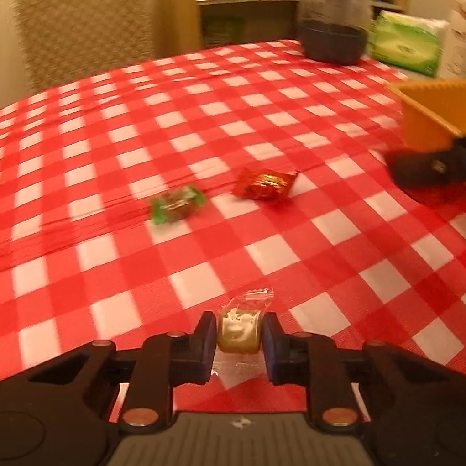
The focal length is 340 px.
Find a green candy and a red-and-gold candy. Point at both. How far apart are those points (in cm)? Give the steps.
Green candy: at (177, 204), depth: about 24.4 cm
Red-and-gold candy: at (266, 183), depth: about 25.2 cm
Gap across the image: about 6.7 cm
Depth gap = 25.2 - 24.4 = 0.8 cm
Straight-line distance = sqrt(gap across the image^2 + depth gap^2) = sqrt(6.7^2 + 0.8^2) = 6.7 cm
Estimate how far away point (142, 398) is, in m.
0.066
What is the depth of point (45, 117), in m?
0.390
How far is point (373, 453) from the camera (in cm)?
4.9
